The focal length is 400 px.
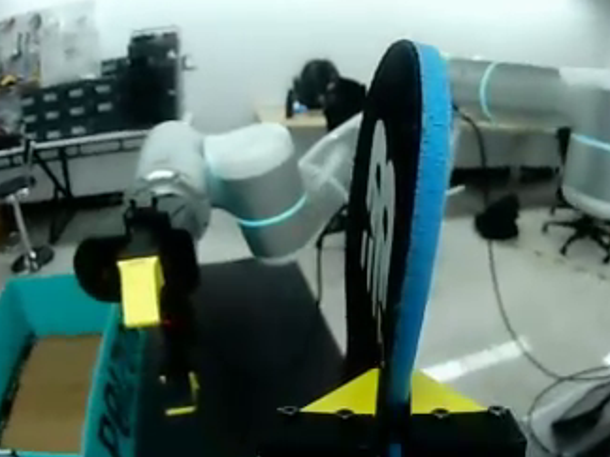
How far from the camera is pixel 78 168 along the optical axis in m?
2.985

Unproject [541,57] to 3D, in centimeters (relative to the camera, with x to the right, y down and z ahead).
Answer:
(237.8, -183.0, 333.6)

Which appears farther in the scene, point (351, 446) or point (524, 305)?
point (524, 305)

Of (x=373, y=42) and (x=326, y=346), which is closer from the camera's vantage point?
(x=326, y=346)

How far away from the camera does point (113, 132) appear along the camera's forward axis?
2466mm

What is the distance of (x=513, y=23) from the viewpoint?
314.9cm

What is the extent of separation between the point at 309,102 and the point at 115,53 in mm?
1617

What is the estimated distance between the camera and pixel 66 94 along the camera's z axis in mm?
2314

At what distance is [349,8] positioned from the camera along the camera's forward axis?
2.879m

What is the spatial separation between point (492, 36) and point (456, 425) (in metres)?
4.004

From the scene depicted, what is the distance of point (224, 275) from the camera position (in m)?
0.970

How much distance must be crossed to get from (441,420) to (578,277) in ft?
9.153

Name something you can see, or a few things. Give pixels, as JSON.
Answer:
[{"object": "insole", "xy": [394, 249]}]

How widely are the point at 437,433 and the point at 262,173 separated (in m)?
0.392

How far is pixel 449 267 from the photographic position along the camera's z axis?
2380mm

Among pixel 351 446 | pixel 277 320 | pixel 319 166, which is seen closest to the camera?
pixel 351 446

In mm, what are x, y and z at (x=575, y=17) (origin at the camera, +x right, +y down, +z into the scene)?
(2856, -2405, 3202)

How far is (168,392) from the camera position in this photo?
63.6 cm
